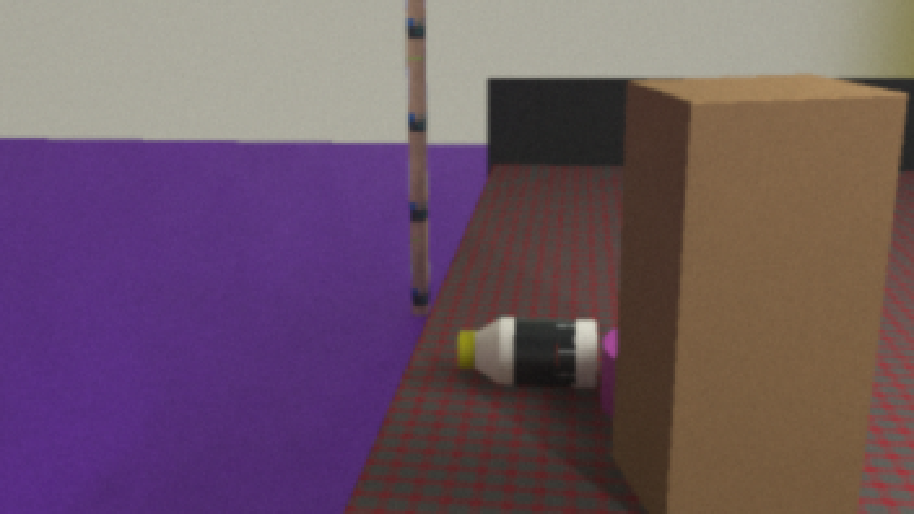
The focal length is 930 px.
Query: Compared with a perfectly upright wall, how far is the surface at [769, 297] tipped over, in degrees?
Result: 0°.
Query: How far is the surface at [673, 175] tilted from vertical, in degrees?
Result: 0°.
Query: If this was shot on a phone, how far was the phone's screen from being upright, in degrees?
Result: 18°.
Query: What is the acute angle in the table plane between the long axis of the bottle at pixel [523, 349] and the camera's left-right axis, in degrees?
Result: 5°.
